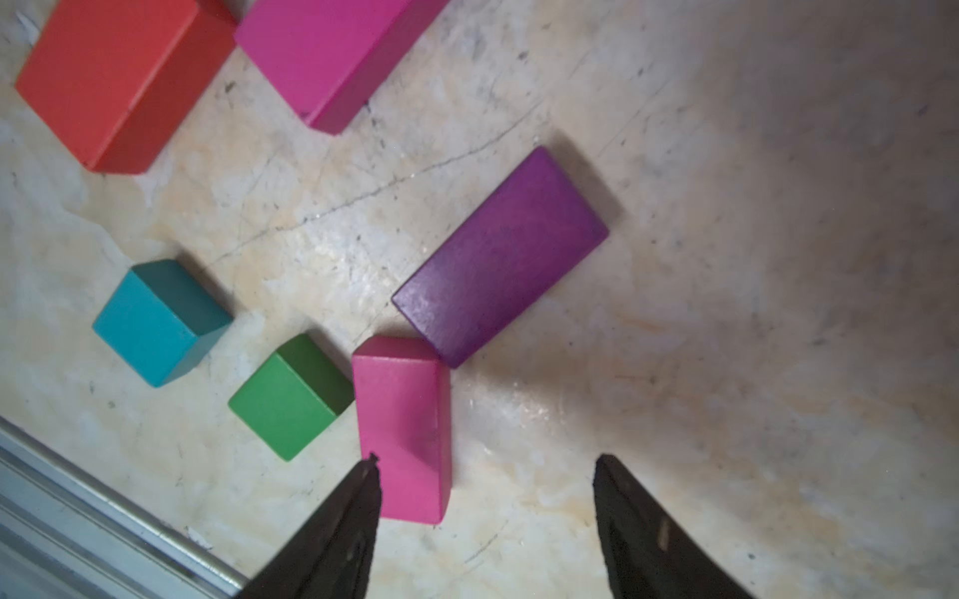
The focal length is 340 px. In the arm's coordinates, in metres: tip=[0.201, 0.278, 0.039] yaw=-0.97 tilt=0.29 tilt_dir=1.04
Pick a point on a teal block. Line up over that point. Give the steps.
Teal block: at (160, 322)
Spot straight below the gripper: (492, 426)
Offset right in the image ≈ -0.110 m
Offset up in the image ≈ 0.038 m
Image right, in the arm's axes = (cos(yaw), sin(yaw)) = (cos(-0.97), sin(-0.97)) = (0.565, -0.825)
Image up, in the arm's axes = (-sin(yaw), cos(yaw)) = (0.825, 0.565)
Move = offset right × image right + offset up × image up = -0.110 × (0.565, -0.825) + 0.038 × (0.825, 0.565) = (-0.031, 0.112) m
Target = tip + move = (0.201, 0.278) + (-0.031, 0.112) = (0.170, 0.390) m
Length of the move = √((-0.031)² + 0.112²) = 0.116 m
Lined up already (within 0.02 m)? 0.116 ≥ 0.02, so no
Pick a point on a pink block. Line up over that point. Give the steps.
Pink block: at (402, 431)
Spot straight below the gripper: (492, 426)
Offset right in the image ≈ -0.027 m
Offset up in the image ≈ 0.007 m
Image right, in the arm's axes = (cos(yaw), sin(yaw)) = (cos(-0.97), sin(-0.97)) = (0.565, -0.825)
Image up, in the arm's axes = (-sin(yaw), cos(yaw)) = (0.825, 0.565)
Move = offset right × image right + offset up × image up = -0.027 × (0.565, -0.825) + 0.007 × (0.825, 0.565) = (-0.009, 0.026) m
Target = tip + move = (0.201, 0.278) + (-0.009, 0.026) = (0.192, 0.304) m
Length of the move = √((-0.009)² + 0.026²) = 0.028 m
Lined up already (within 0.02 m)? 0.028 ≥ 0.02, so no
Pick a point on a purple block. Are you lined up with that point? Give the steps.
Purple block: at (500, 256)
Spot straight below the gripper: (492, 426)
Offset right in the image ≈ 0.004 m
Offset up in the image ≈ 0.060 m
Image right, in the arm's axes = (cos(yaw), sin(yaw)) = (cos(-0.97), sin(-0.97)) = (0.565, -0.825)
Image up, in the arm's axes = (-sin(yaw), cos(yaw)) = (0.825, 0.565)
Move = offset right × image right + offset up × image up = 0.004 × (0.565, -0.825) + 0.060 × (0.825, 0.565) = (0.052, 0.031) m
Target = tip + move = (0.201, 0.278) + (0.052, 0.031) = (0.253, 0.309) m
Length of the move = √(0.052² + 0.031²) = 0.061 m
Lined up (within 0.02 m)? 0.061 ≥ 0.02, so no
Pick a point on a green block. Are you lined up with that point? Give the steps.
Green block: at (290, 397)
Spot straight below the gripper: (492, 426)
Offset right in the image ≈ -0.067 m
Offset up in the image ≈ 0.014 m
Image right, in the arm's axes = (cos(yaw), sin(yaw)) = (cos(-0.97), sin(-0.97)) = (0.565, -0.825)
Image up, in the arm's axes = (-sin(yaw), cos(yaw)) = (0.825, 0.565)
Move = offset right × image right + offset up × image up = -0.067 × (0.565, -0.825) + 0.014 × (0.825, 0.565) = (-0.026, 0.063) m
Target = tip + move = (0.201, 0.278) + (-0.026, 0.063) = (0.175, 0.341) m
Length of the move = √((-0.026)² + 0.063²) = 0.068 m
Lined up (within 0.02 m)? 0.068 ≥ 0.02, so no
